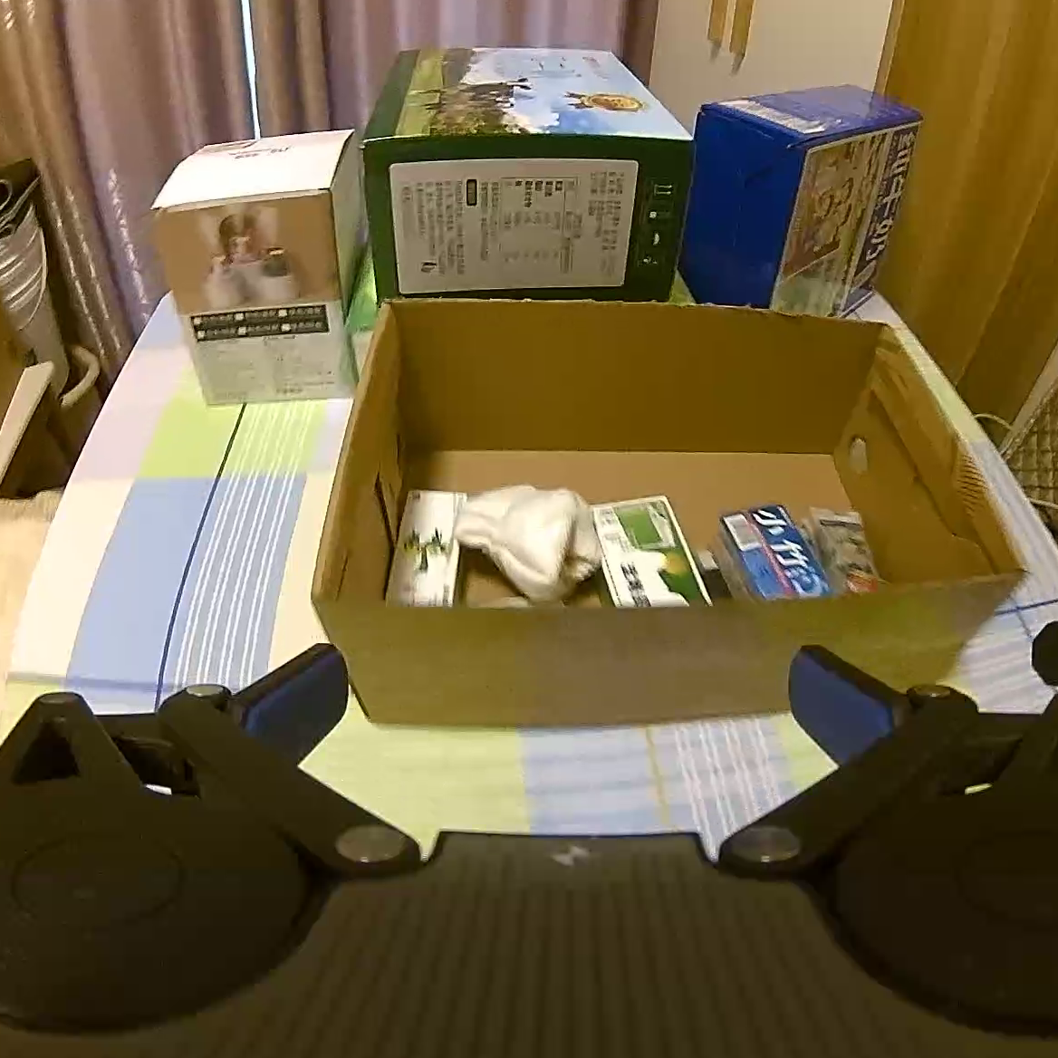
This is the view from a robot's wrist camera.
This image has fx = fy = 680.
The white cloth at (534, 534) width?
About 0.080 metres
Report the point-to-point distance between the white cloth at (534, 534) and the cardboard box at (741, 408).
About 0.196 metres
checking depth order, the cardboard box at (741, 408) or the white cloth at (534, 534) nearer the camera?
The white cloth
